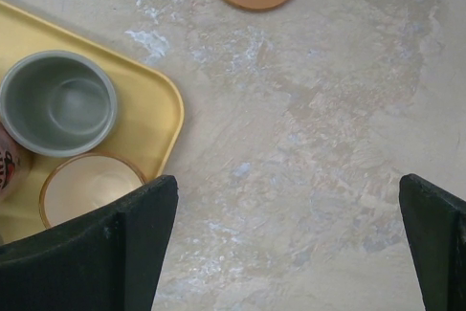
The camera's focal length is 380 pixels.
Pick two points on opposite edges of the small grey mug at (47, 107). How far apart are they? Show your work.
Real size ≈ 6.5 cm
Opposite edges: (20, 143), (86, 58)
Size in pixels = sqrt((86 - 20)^2 + (143 - 58)^2) = 108 px
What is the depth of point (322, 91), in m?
0.337
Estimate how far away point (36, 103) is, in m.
0.255
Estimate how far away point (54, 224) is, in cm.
23.5
